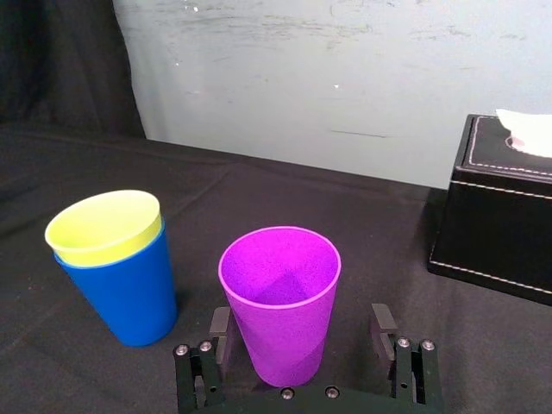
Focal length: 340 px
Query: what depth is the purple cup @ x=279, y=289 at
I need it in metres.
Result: That's 0.224 metres.
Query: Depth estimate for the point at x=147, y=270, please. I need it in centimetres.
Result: Looks like 20.2 centimetres.
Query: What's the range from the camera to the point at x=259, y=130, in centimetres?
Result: About 78.7 centimetres from the camera.
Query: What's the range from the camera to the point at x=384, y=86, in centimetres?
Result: That's 60.6 centimetres.
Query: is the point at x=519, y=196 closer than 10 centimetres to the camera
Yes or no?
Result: No.
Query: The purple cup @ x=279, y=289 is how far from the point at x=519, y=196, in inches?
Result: Roughly 6.5 inches.
